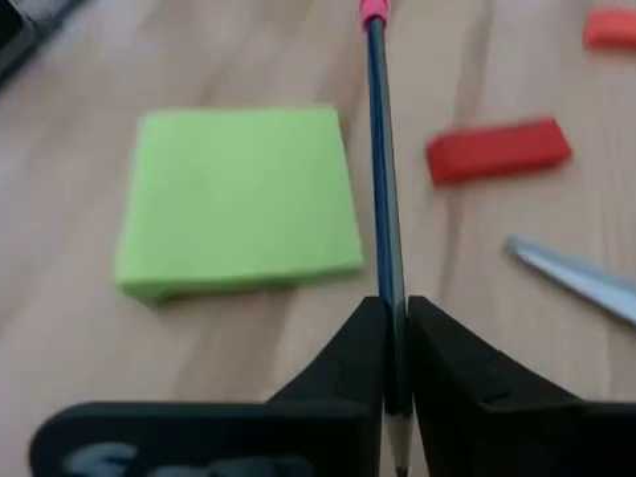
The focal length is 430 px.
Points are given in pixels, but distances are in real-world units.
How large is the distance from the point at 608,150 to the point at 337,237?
0.107m

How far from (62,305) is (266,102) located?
0.113 metres

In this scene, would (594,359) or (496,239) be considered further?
(496,239)

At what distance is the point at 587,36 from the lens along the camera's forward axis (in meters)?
0.181

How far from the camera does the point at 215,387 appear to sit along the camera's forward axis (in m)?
0.128

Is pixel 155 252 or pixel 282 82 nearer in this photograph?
pixel 155 252

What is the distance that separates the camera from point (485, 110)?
0.558 ft

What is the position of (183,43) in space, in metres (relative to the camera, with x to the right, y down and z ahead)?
(-0.069, -0.101, 0.227)

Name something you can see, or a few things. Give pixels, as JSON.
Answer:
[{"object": "shaft", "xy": [380, 172]}]

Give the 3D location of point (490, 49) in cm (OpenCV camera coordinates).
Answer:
(7.9, -8.6, 19.0)

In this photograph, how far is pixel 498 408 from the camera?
5.3 cm

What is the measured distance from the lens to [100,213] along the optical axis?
0.563 ft

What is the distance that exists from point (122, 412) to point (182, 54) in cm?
22.0

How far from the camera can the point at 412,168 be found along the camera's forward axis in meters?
0.159

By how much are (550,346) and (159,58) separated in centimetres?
21.7

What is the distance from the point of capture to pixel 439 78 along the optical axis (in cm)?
18.4

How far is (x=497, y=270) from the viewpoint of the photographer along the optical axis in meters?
0.132

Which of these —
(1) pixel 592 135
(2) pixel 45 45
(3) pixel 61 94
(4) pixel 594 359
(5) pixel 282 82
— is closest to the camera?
(4) pixel 594 359
